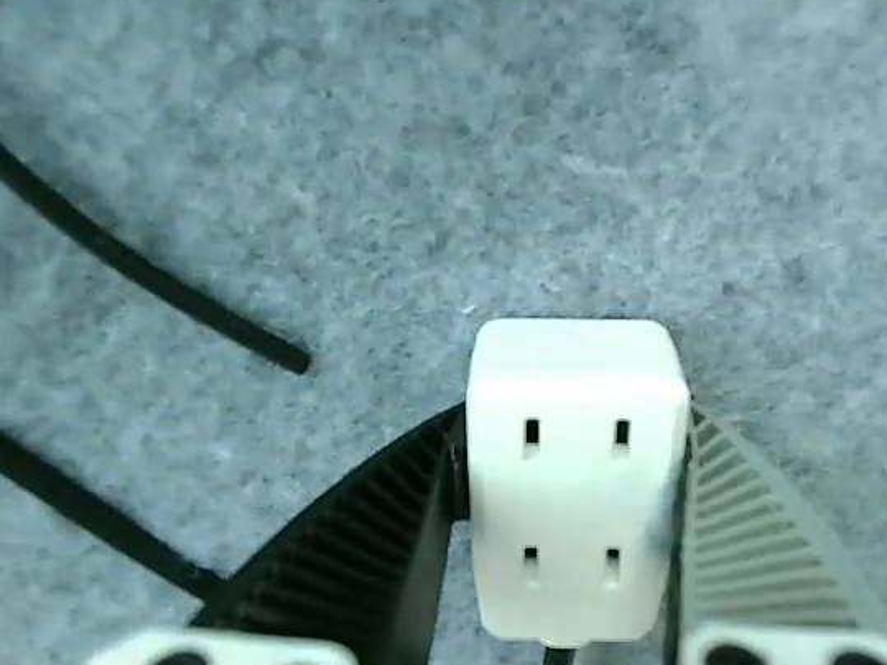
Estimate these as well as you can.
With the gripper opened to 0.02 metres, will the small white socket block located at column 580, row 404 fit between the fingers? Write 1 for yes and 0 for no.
0
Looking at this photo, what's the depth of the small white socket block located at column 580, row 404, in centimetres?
10.7
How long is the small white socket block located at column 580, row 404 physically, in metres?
0.056
